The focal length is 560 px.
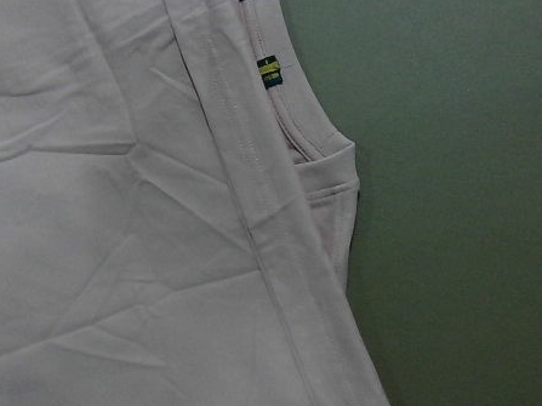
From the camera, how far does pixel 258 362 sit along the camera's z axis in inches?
12.27

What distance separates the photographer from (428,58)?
29.6 centimetres

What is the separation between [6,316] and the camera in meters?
0.350

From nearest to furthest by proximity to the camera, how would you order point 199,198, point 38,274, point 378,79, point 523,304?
point 523,304, point 378,79, point 199,198, point 38,274

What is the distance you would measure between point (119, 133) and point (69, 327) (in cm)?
12.0

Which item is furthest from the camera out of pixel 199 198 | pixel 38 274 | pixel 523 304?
pixel 38 274

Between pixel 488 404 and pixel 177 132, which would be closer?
pixel 488 404

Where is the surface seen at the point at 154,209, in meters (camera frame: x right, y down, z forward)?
(-0.068, 0.003, 0.330)

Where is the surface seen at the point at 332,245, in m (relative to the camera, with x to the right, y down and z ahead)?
(0.033, 0.023, 0.304)

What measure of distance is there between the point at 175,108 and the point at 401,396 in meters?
0.201

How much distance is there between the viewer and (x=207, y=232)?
32.1 cm

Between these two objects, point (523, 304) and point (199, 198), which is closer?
point (523, 304)

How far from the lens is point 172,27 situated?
32.8 cm

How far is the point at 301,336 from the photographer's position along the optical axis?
0.306 metres

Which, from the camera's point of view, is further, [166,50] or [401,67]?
[166,50]

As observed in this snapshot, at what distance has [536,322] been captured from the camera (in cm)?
27.9

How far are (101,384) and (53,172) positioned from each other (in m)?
0.130

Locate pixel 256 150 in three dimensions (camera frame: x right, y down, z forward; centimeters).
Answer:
(-0.8, -2.9, 31.5)

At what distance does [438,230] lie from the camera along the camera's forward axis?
292mm

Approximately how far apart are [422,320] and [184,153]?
160mm

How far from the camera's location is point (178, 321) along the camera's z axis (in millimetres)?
324

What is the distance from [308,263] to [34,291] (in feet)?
0.562

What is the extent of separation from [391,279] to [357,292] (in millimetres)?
19
